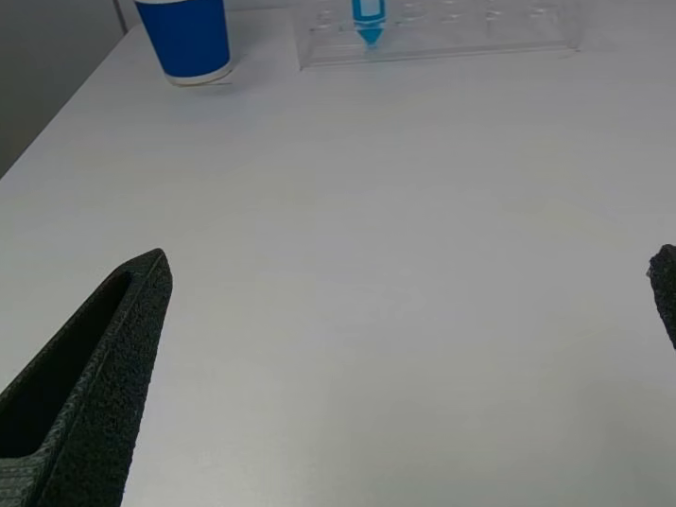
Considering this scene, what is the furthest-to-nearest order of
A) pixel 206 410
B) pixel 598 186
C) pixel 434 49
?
pixel 434 49, pixel 598 186, pixel 206 410

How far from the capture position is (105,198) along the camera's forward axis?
409mm

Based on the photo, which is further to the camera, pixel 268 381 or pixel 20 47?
pixel 20 47

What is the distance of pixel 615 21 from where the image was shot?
55.4 centimetres

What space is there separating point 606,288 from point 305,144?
0.754ft

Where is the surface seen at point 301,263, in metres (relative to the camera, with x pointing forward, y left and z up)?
(0.333, 0.019, -0.006)

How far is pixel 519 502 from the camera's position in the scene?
0.212 metres

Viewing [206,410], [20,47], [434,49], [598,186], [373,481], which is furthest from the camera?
[20,47]

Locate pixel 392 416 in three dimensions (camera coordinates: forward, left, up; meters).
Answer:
(0.248, -0.023, -0.067)

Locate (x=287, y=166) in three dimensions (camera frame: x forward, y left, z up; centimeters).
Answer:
(41.3, 3.3, 5.8)

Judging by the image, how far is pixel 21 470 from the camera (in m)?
0.072

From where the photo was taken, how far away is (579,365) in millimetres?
256

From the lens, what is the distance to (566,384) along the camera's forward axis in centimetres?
24.9

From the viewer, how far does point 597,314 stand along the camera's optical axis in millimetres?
278

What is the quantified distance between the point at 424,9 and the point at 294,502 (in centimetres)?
47.8

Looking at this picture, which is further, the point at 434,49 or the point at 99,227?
the point at 434,49

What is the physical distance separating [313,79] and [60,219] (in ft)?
0.765

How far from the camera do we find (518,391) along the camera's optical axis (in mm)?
250

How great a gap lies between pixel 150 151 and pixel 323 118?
0.128 m

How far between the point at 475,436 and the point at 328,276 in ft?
0.394

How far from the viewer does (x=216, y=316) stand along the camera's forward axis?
30.8 cm

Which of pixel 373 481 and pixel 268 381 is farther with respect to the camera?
pixel 268 381
